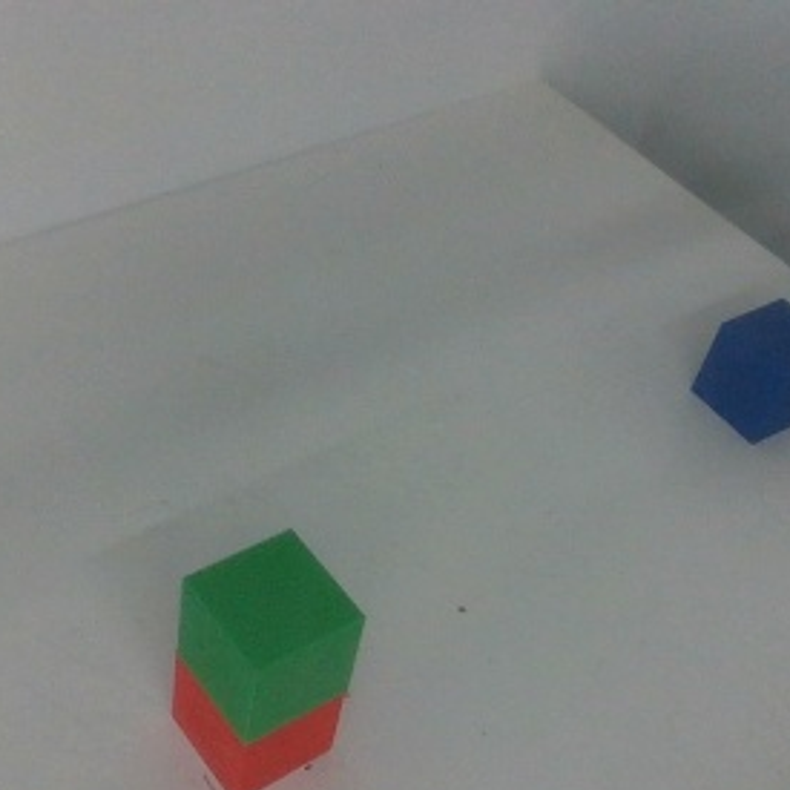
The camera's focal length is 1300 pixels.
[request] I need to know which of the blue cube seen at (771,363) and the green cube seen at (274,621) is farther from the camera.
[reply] the blue cube
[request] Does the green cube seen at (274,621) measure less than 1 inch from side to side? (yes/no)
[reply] no
